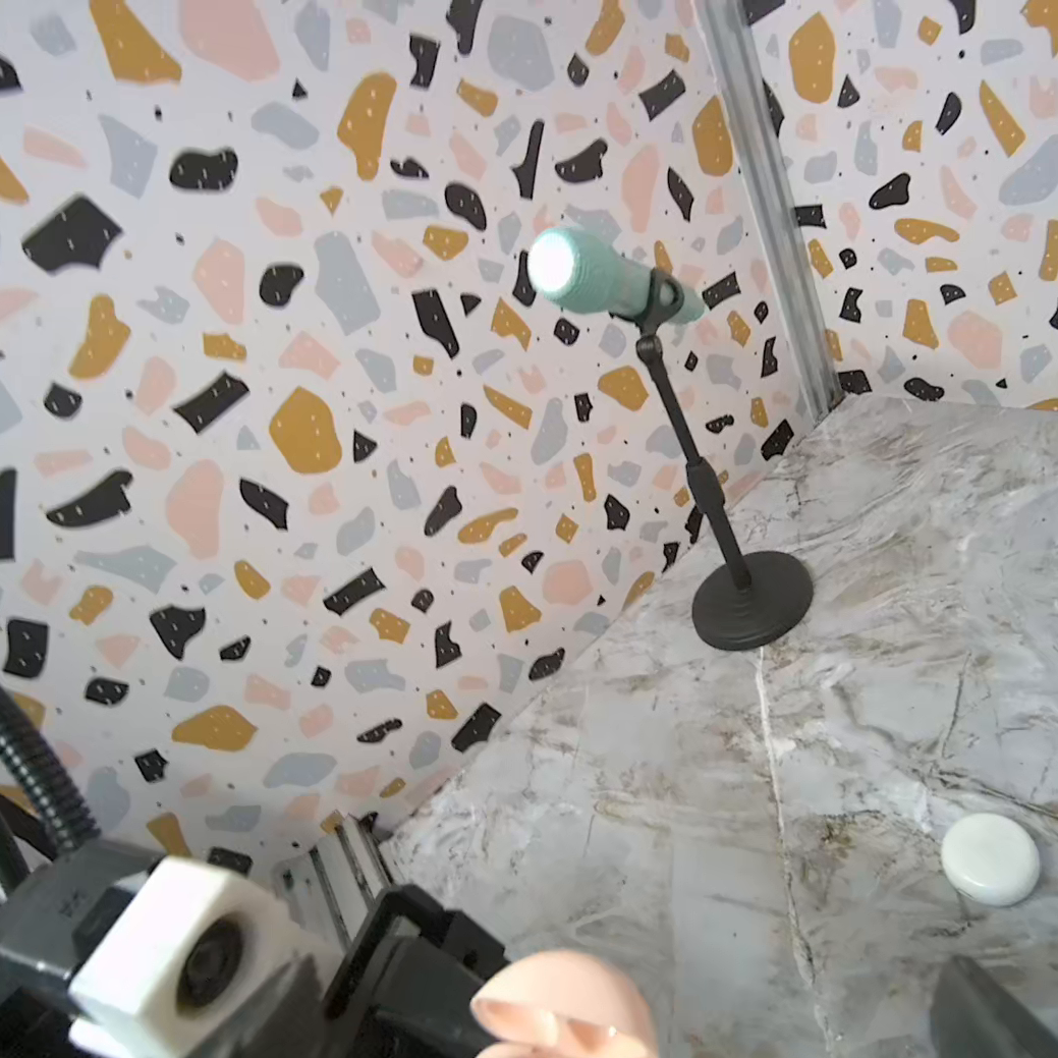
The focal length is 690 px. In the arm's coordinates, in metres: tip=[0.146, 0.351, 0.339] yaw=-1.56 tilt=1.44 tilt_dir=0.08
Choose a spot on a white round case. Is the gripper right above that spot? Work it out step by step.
White round case: pixel (989, 858)
Going straight down, the gripper lands: below the image
Gap right in the image: about 0.087 m
Gap up in the image: about 0.186 m
Image right, in the arm's axes = (cos(yaw), sin(yaw)) = (cos(-1.56), sin(-1.56)) = (0.011, -1.000)
Image up, in the arm's axes = (-sin(yaw), cos(yaw)) = (1.000, 0.011)
Move = gap right * image right + gap up * image up = 0.087 * (0.011, -1.000) + 0.186 * (1.000, 0.011) = (0.187, -0.085) m
Target = tip + move = (0.146, 0.351) + (0.187, -0.085) = (0.333, 0.266) m
Distance to move = sqrt(0.187^2 + (-0.085)^2) = 0.205 m
Lined up (within 0.02 m)? 0.205 >= 0.02, so no
